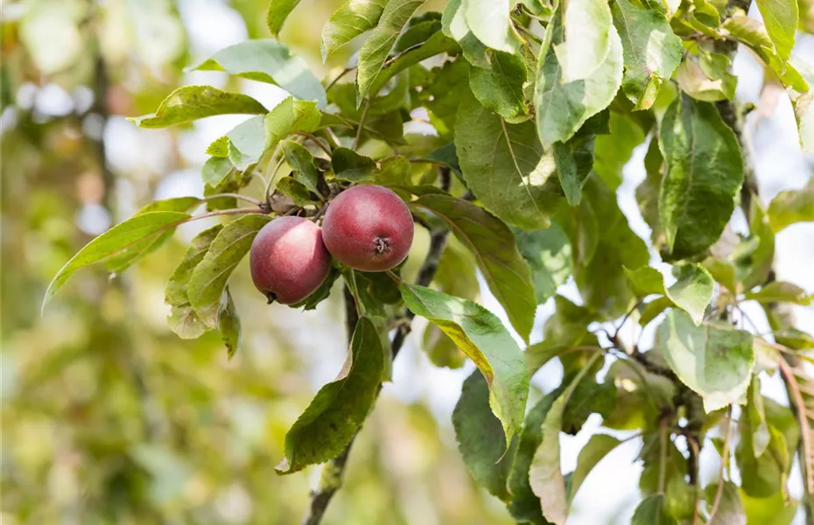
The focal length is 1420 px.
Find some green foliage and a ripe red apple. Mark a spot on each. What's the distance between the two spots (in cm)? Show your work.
Green foliage: at (338, 405), depth: about 76.8 cm
Ripe red apple: at (368, 228), depth: about 70.6 cm
Difference in the image plane: about 9.6 cm
Depth difference = 76.8 - 70.6 = 6.2 cm
Total distance = sqrt(difference in the image plane^2 + depth difference^2) = sqrt(9.6^2 + 6.2^2) = 11.4 cm
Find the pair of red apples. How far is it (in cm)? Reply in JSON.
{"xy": [340, 235], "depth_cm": 71.6}
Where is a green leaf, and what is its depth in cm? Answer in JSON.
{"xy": [697, 176], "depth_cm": 79.6}
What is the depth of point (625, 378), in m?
0.897
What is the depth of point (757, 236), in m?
0.878
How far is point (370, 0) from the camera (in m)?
0.735
